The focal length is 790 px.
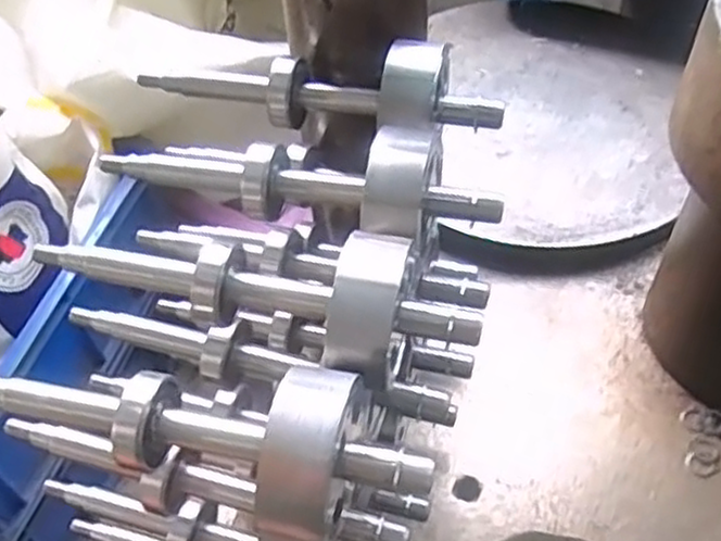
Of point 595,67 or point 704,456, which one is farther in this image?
point 595,67

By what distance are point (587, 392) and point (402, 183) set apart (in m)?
0.238

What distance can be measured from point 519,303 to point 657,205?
113 millimetres

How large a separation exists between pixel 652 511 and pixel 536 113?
290mm

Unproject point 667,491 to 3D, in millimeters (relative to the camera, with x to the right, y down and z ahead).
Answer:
(162, 117, 421)

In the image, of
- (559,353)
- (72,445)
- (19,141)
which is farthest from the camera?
(19,141)

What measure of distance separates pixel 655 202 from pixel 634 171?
0.029 meters

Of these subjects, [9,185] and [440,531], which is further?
[9,185]

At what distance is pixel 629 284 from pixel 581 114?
0.141 meters

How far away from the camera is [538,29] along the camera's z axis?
63.8 centimetres

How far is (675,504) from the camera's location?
1.366ft

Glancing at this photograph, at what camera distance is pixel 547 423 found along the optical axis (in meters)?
0.449

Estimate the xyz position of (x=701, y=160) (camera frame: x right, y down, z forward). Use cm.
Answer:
(14.2, -4.6, 33.3)

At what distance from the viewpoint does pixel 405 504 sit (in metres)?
0.388

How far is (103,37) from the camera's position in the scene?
771 mm

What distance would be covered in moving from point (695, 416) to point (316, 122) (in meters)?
0.266

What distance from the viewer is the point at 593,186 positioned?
1.743 ft

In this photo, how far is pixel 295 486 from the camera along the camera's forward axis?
22.1 centimetres

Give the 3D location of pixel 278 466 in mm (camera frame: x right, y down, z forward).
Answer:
(-23, 55, 222)

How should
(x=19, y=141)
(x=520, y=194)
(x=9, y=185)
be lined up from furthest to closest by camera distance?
(x=19, y=141), (x=9, y=185), (x=520, y=194)

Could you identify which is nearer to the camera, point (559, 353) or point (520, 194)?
point (559, 353)

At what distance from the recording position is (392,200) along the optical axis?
27.9 cm

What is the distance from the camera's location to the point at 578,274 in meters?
0.509
